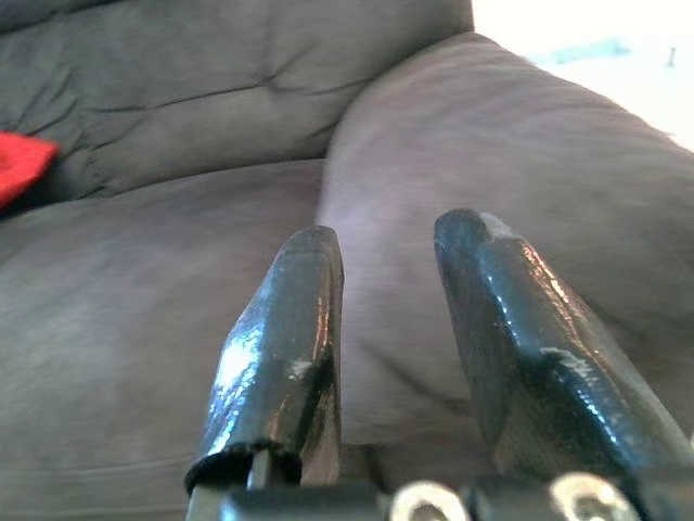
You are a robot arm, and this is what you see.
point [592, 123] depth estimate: 25.6 cm
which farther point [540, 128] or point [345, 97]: point [345, 97]
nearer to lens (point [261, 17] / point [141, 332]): point [141, 332]
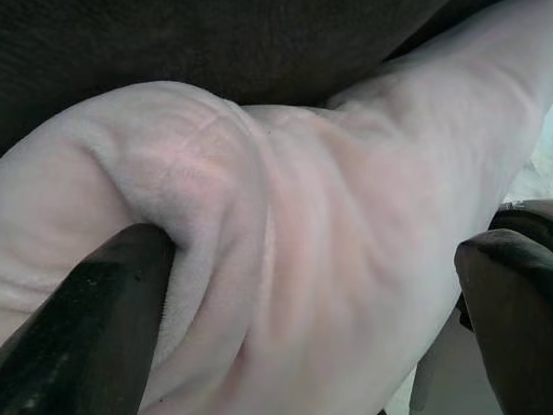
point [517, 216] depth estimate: 28.4 cm
